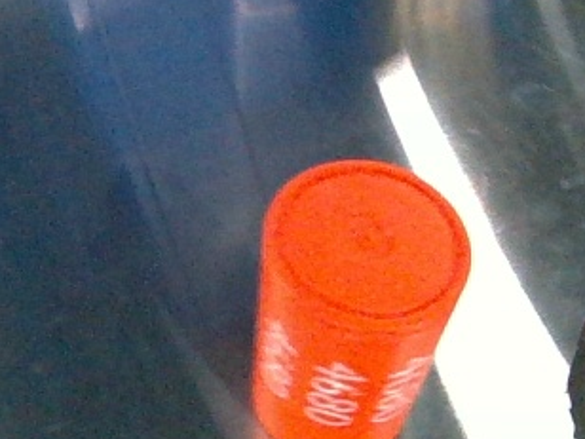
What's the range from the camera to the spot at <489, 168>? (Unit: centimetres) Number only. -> 31.8
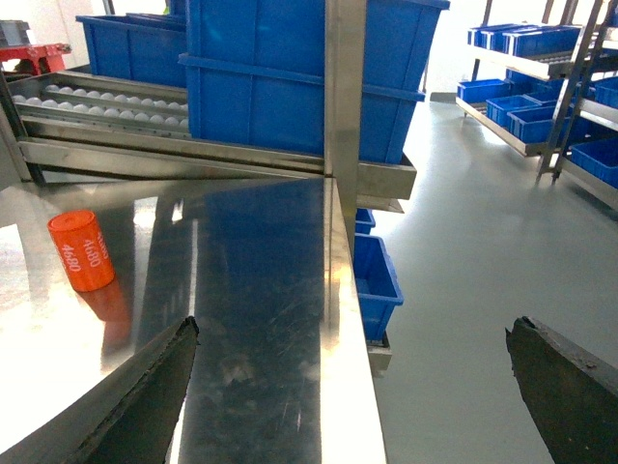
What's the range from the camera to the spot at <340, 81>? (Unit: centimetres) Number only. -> 65.6
